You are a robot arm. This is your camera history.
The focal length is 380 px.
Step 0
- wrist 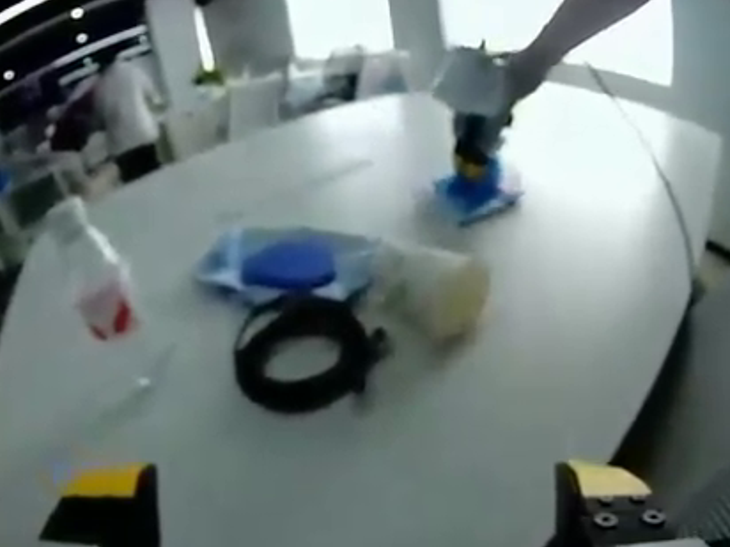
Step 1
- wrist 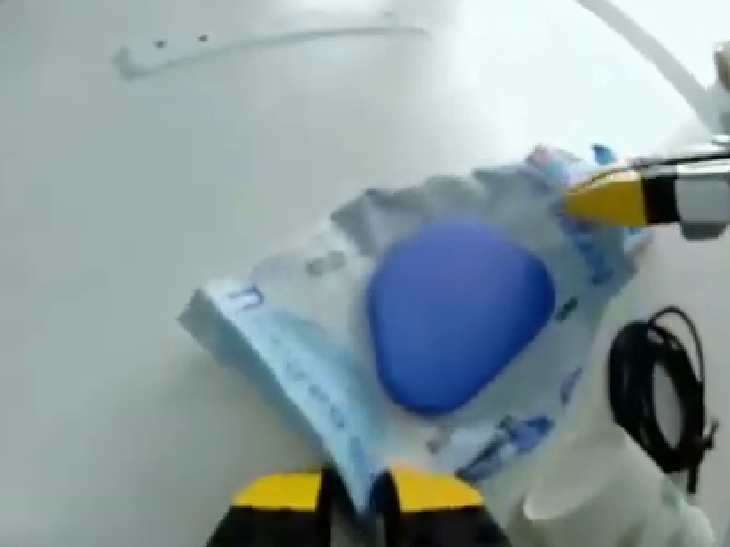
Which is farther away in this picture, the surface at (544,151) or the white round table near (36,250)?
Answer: the surface at (544,151)
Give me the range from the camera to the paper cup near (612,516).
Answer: 8.9cm
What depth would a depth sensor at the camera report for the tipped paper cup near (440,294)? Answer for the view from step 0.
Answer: 27.2cm
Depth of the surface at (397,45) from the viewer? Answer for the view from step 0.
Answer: 284.6cm
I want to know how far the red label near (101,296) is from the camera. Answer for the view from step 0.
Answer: 23.3cm
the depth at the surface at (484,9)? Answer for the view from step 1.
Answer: 46.3cm
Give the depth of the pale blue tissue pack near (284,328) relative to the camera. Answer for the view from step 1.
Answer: 11.1cm
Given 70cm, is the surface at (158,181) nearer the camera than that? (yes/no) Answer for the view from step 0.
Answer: no
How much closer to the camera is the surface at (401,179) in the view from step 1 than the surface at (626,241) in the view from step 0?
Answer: 19.0cm
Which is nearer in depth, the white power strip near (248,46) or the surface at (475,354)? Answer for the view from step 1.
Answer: the surface at (475,354)
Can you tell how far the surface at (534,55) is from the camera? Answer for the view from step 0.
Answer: 33.5cm
